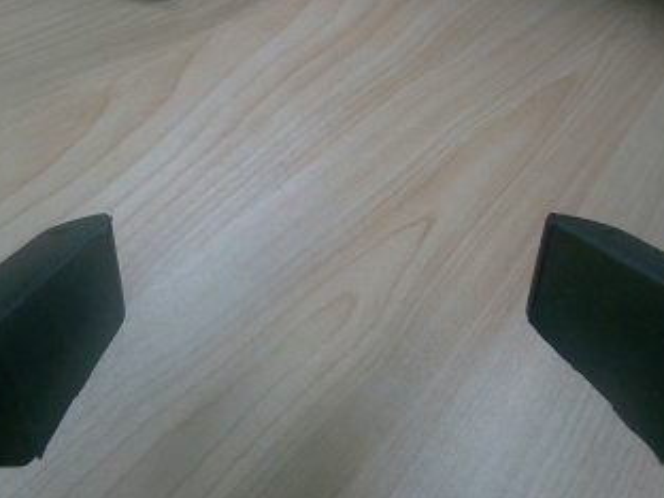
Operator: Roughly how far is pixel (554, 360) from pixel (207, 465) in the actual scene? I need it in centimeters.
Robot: 11.3 cm
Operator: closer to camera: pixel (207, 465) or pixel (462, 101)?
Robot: Pixel (207, 465)
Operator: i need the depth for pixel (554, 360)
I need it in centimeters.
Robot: 15.6 cm
